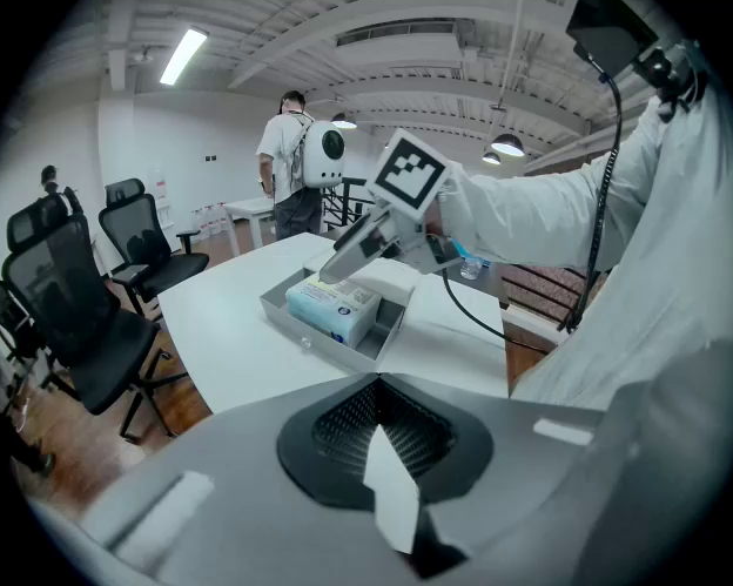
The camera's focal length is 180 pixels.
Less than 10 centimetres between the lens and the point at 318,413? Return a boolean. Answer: True
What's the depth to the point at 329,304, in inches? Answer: Close to 10.5 inches.
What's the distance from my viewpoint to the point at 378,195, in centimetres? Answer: I'd say 15.7 centimetres.
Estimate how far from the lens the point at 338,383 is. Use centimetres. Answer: Estimated at 9.3 centimetres.
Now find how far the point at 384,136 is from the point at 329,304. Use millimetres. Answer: Around 5735 millimetres, point to point.
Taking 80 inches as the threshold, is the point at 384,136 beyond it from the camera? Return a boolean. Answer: True
